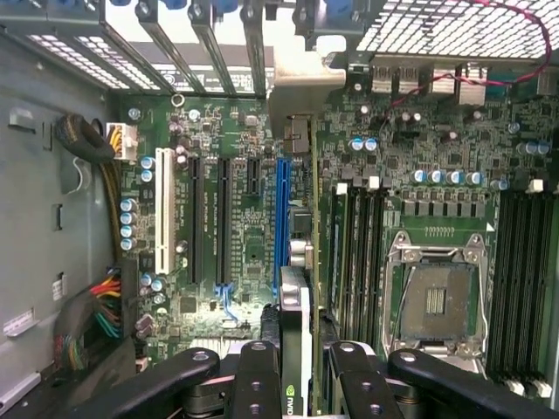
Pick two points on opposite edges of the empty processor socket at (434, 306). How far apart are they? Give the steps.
Physical size ≈ 7.7 cm
Edges: (434, 243), (434, 345)
Apparent size = 345 - 243 = 102 px
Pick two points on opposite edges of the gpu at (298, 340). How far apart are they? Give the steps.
Physical size ≈ 1.2 cm
Edges: (281, 341), (312, 340)
Apparent size = √((312 - 281)² + (341 - 340)²) = 31 px
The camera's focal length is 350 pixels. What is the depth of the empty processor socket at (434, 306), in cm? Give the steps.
Distance from the camera = focal length × physical size / apparent size = 350 × 7.7 / 102 = 26.4 cm
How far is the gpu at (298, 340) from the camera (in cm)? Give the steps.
Distance from the camera = focal length × physical size / apparent size = 350 × 1.2 / 31 = 13.5 cm
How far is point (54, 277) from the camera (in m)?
0.185
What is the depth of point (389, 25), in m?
0.170
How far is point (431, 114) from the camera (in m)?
0.244
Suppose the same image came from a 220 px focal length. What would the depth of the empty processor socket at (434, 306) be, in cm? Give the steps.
Distance from the camera = focal length × physical size / apparent size = 220 × 7.7 / 102 = 16.6 cm
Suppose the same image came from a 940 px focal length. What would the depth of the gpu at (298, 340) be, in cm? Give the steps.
Distance from the camera = focal length × physical size / apparent size = 940 × 1.2 / 31 = 36.4 cm
